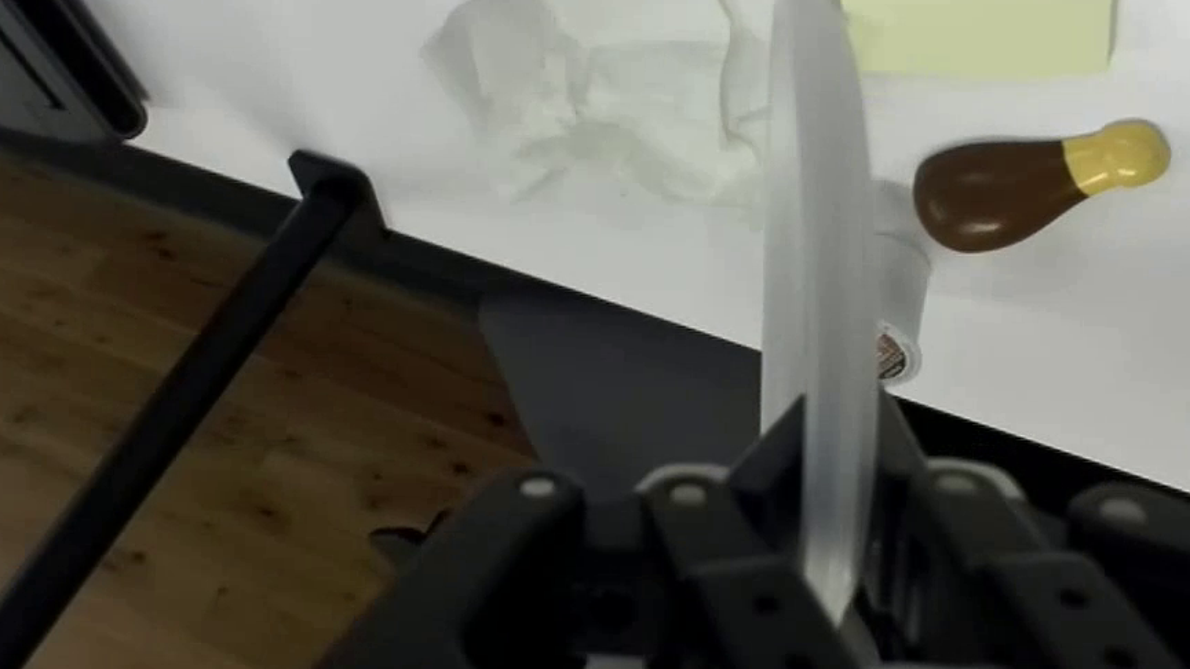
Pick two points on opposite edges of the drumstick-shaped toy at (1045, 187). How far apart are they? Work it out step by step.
Real size ≈ 8.2 cm
Edges: (913, 206), (1165, 170)
Apparent size = √((1165 - 913)² + (206 - 170)²) = 255 px
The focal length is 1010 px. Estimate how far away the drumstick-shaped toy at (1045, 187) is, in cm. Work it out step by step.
Depth = focal length · real size / apparent size = 1010 · 8.2 / 255 = 32.5 cm
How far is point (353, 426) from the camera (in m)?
2.208
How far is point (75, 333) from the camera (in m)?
2.329
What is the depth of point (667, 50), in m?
0.354
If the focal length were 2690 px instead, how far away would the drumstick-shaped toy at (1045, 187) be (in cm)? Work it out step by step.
Depth = focal length · real size / apparent size = 2690 · 8.2 / 255 = 86.5 cm
